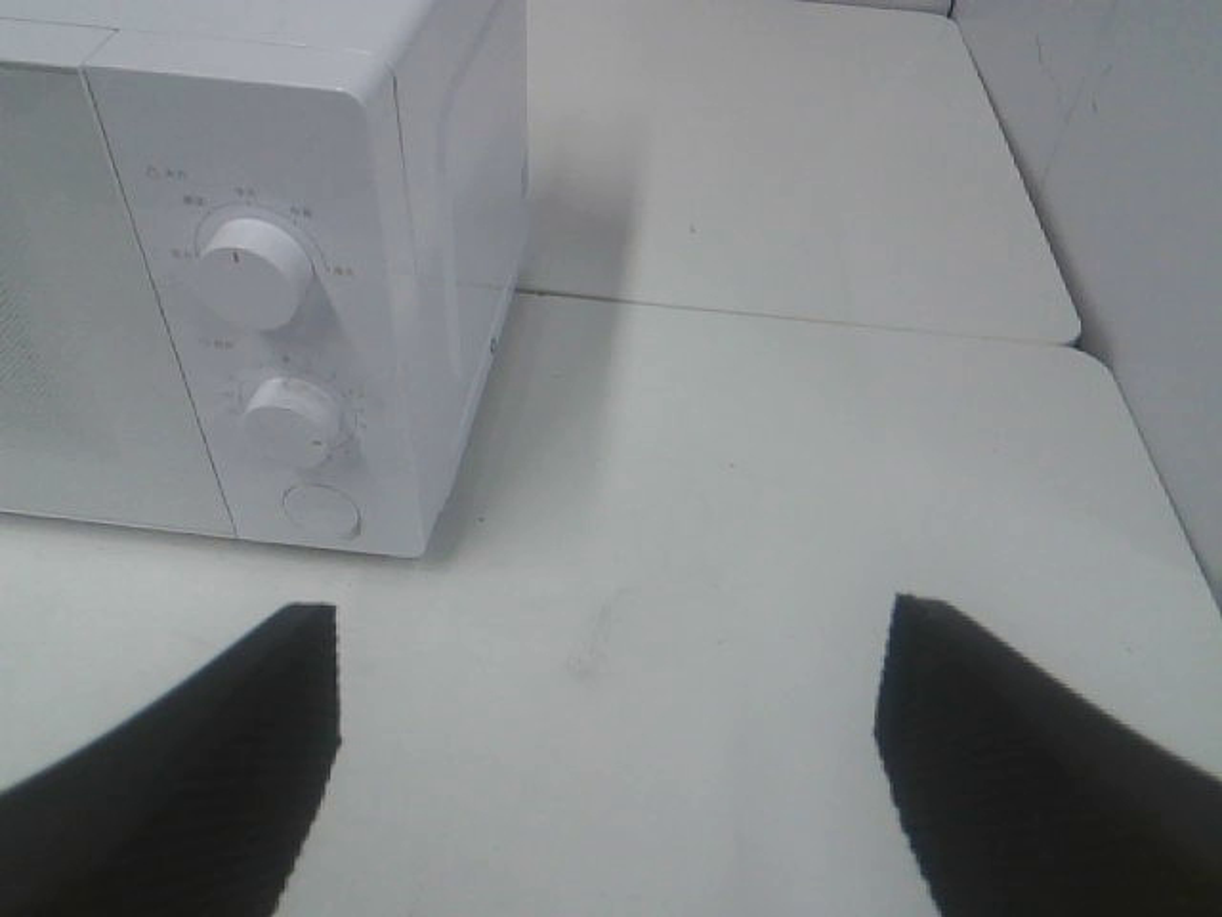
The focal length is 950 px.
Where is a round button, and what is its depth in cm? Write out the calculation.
Position in the image: (256, 272)
Edges: (225, 317), (283, 230)
Span in pixels = √((283 − 225)² + (317 − 230)²) = 105 px
Actual span ≈ 4.0 cm
Distance = focal length × actual span / span in pixels = 950 × 4.0 / 105 = 36.2 cm
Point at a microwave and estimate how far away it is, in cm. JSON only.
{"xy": [264, 195], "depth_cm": 33.2}
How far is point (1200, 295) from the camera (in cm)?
53.6
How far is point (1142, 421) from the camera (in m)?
0.584
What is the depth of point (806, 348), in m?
0.626
